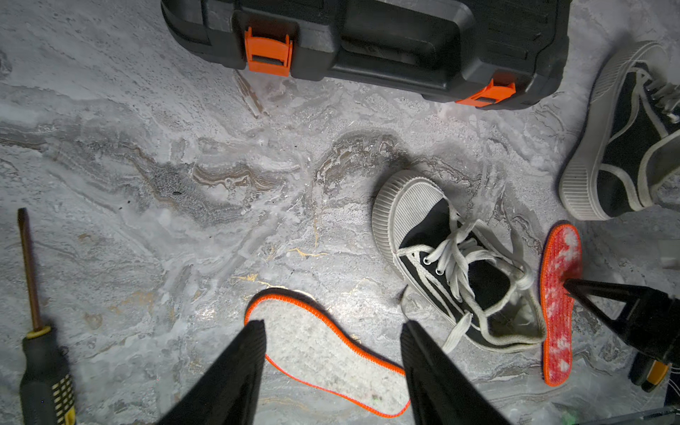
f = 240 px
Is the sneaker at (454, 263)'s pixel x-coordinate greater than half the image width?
Yes.
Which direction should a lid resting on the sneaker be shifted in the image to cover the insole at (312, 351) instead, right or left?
Left.
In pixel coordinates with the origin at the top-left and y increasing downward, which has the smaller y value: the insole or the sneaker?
The sneaker.
